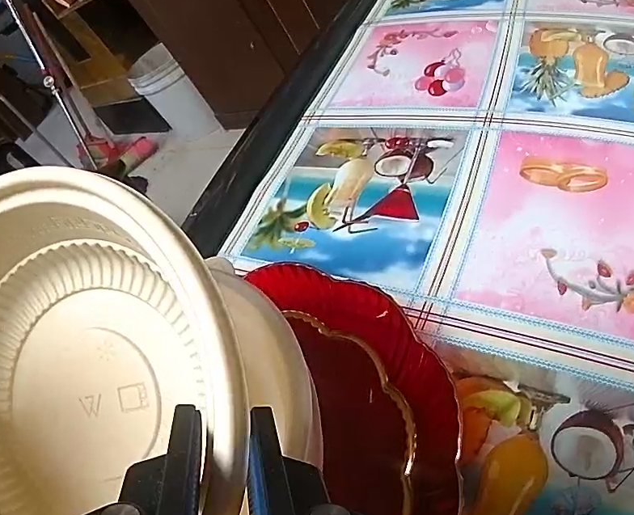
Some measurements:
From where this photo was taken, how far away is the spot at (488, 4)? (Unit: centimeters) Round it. 40 cm
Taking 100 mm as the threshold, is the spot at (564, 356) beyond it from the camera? Yes
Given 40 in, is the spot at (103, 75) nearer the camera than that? No
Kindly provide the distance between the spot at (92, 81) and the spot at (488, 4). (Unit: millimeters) 2061 mm
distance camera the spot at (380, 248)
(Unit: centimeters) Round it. 28 cm
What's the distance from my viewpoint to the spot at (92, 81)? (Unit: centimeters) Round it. 200 cm
